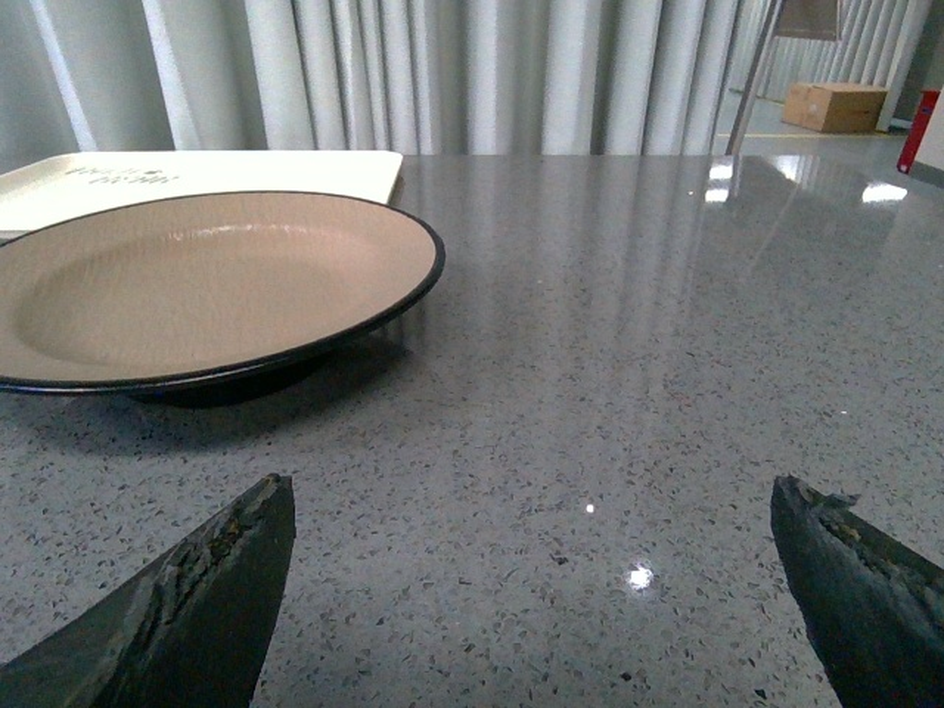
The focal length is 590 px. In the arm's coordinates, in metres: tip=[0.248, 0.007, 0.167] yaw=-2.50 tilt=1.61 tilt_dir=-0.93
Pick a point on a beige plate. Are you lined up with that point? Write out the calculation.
Beige plate: pixel (204, 288)
Spot straight below the gripper: below the picture
Error right in the picture: about -0.158 m
Error up in the picture: about 0.225 m
Picture right, in the arm's axes = (cos(yaw), sin(yaw)) = (cos(-2.50), sin(-2.50)) = (-0.801, -0.598)
Picture up, in the arm's axes = (-sin(yaw), cos(yaw)) = (0.598, -0.801)
Move = error right * picture right + error up * picture up = -0.158 * (-0.801, -0.598) + 0.225 * (0.598, -0.801) = (0.261, -0.086) m
Goal = tip + move = (0.248, 0.007) + (0.261, -0.086) = (0.509, -0.079) m
Length of the move = sqrt(0.261^2 + (-0.086)^2) = 0.275 m
Lined up (within 0.02 m)? 0.275 >= 0.02, so no
